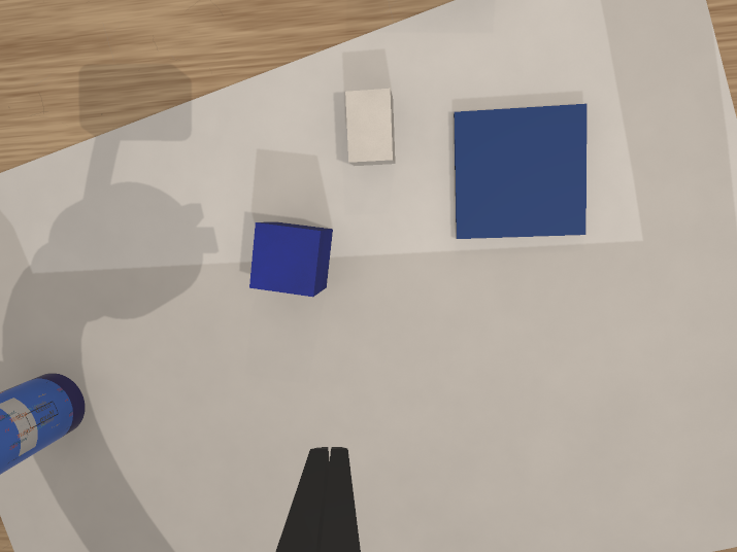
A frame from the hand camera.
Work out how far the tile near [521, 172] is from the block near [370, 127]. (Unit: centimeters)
Approx. 11.1 centimeters
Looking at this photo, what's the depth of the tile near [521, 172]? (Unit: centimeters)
Approx. 36.4 centimeters
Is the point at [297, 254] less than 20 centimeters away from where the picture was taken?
No
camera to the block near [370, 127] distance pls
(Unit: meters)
Approx. 0.355 meters
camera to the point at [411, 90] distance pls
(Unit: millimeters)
Approx. 375 millimeters
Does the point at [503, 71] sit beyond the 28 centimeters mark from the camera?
Yes
